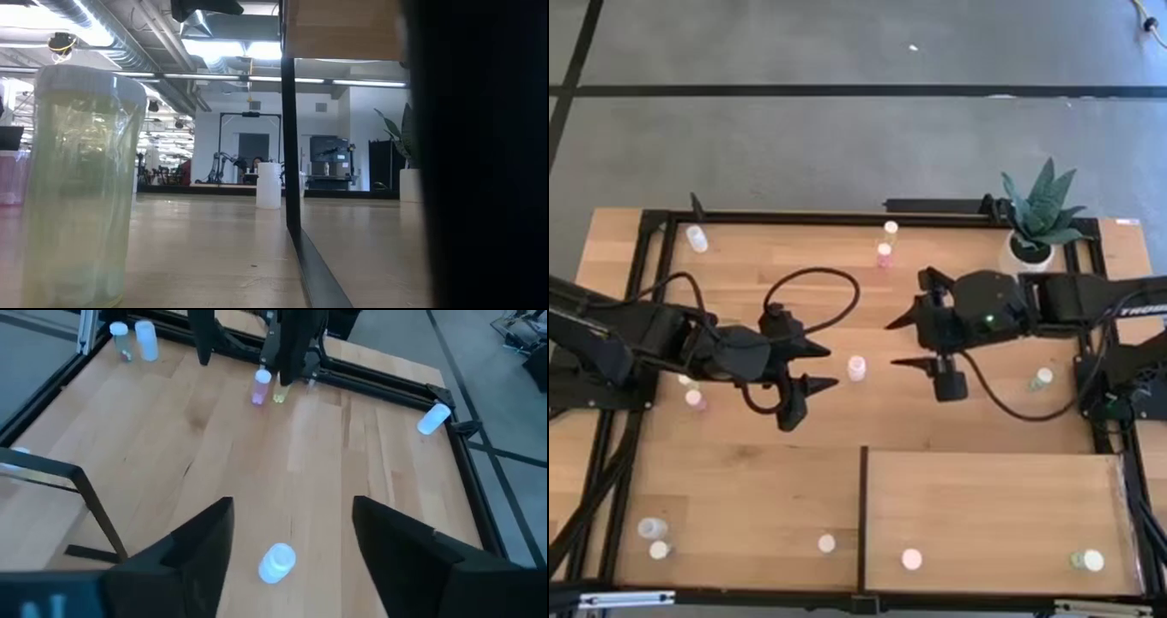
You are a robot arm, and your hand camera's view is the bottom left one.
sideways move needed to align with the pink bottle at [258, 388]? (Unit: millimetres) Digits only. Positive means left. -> 36
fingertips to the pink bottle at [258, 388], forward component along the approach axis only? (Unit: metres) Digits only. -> 0.403
